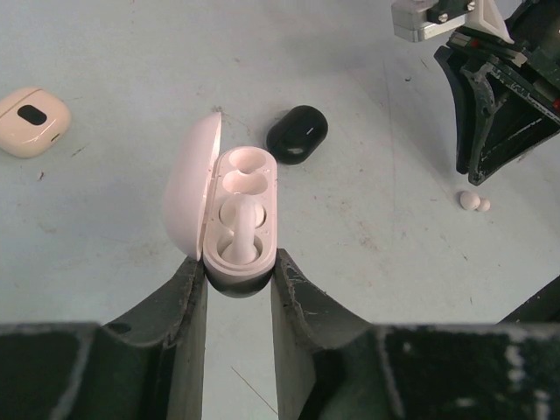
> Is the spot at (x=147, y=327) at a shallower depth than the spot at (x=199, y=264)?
yes
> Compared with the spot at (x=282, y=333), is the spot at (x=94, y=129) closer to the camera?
no
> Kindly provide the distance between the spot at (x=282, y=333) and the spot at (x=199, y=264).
4.0 cm
